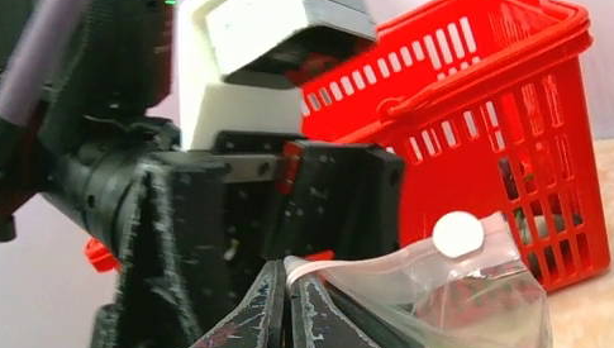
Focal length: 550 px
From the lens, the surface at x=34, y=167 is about 0.245 metres away.
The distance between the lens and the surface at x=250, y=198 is 0.207 metres.
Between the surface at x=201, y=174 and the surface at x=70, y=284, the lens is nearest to the surface at x=201, y=174.
